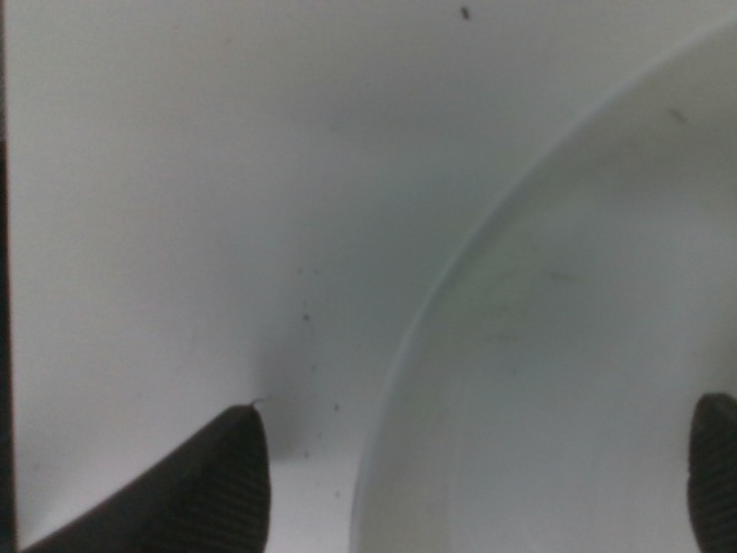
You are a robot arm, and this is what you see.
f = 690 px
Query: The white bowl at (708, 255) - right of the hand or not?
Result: yes
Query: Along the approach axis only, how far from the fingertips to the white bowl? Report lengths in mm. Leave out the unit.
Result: 15
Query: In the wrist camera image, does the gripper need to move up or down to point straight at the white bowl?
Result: up
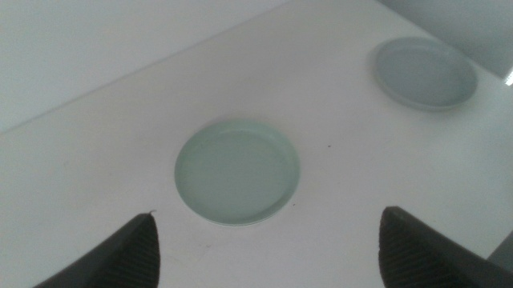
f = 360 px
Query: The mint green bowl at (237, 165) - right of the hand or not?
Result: no
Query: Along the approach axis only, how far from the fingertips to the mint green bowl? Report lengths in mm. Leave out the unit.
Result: 403
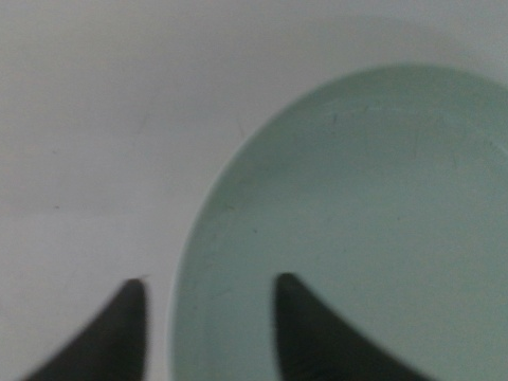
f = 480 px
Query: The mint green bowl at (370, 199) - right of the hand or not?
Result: yes
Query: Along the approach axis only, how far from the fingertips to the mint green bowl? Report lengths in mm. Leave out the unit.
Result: 68
